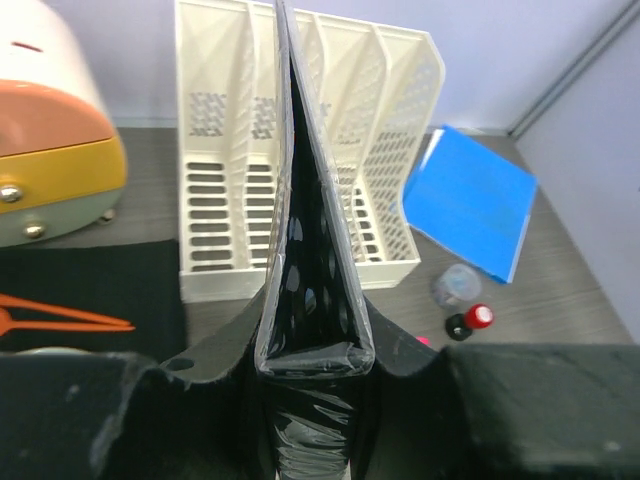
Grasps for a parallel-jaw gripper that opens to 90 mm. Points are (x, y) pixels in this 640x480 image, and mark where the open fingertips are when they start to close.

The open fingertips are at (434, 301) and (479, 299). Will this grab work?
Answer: Yes

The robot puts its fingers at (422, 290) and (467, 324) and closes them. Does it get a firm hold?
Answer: No

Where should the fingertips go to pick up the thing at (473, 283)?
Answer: [[439, 268], [473, 306]]

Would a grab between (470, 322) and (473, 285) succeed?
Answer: No

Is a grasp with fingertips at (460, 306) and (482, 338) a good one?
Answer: Yes

